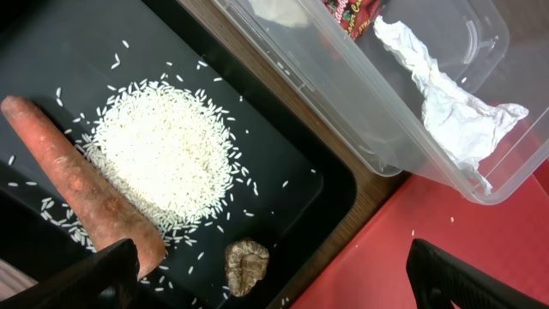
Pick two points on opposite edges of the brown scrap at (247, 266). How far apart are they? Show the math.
Actual size ~ 3.2 cm
Opposite edges: (225, 268), (266, 266)
Size in the image = sqrt((266 - 225)**2 + (268 - 266)**2) = 41 px
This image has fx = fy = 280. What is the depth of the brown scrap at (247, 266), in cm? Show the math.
Distance from the camera = focal length * actual size / size in the image = 280 * 3.2 / 41 = 21.9 cm
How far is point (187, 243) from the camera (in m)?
0.223
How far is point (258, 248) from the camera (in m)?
0.211
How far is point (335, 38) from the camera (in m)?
0.133
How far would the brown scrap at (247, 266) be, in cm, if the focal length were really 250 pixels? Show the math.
Distance from the camera = focal length * actual size / size in the image = 250 * 3.2 / 41 = 19.5 cm
